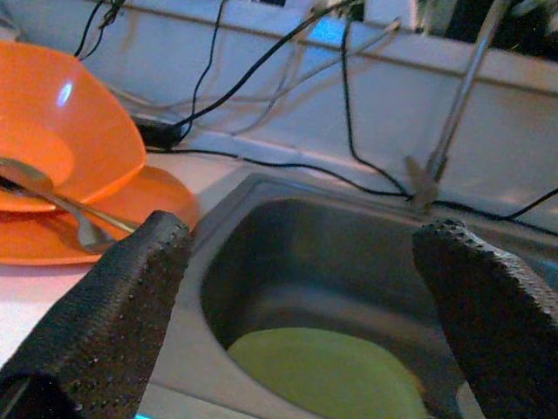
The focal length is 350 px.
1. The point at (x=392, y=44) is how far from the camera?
approximately 48.7 cm
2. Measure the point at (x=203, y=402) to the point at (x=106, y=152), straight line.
approximately 28.0 cm
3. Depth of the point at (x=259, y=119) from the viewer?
approximately 56.8 cm
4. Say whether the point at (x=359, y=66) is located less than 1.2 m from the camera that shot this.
yes
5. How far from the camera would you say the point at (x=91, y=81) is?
approximately 37.1 cm
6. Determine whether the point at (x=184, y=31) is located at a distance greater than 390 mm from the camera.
yes
